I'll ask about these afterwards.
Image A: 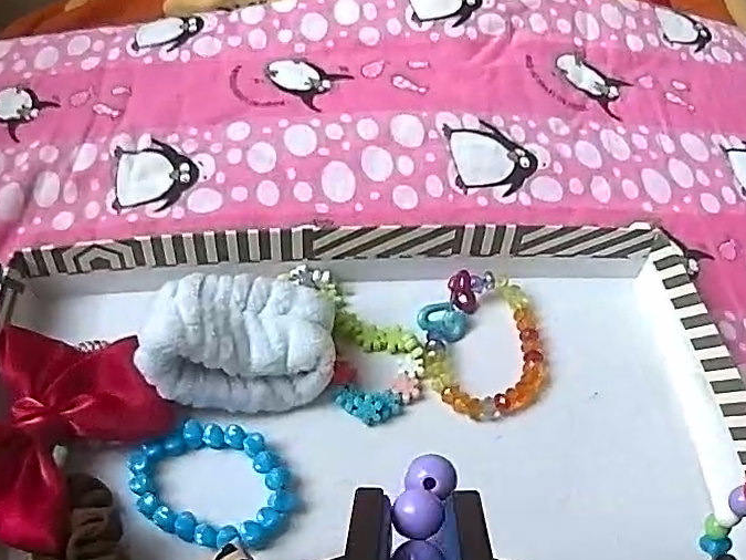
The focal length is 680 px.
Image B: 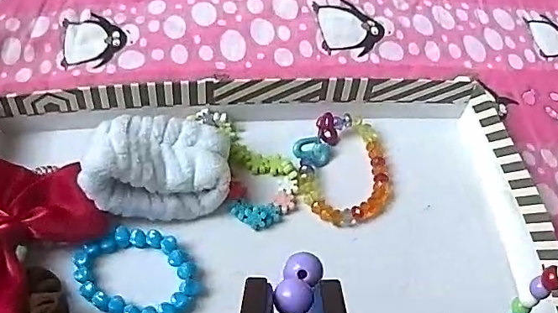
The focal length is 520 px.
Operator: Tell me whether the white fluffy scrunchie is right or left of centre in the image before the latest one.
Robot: left
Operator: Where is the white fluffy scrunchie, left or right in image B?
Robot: left
